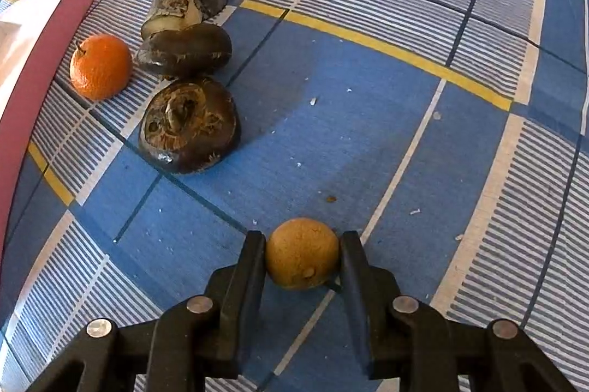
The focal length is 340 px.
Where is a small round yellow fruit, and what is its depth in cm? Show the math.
Pixel: (303, 246)
Edges: (302, 217), (302, 289)
Size in pixels = 289 − 217 = 72 px
Actual size ≈ 2.5 cm
Depth = focal length × actual size / size in pixels = 340 × 2.5 / 72 = 11.8 cm
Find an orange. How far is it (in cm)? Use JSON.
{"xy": [100, 69], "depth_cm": 15.6}
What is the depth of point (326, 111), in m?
0.15
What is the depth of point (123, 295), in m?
0.13
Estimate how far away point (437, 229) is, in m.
0.12
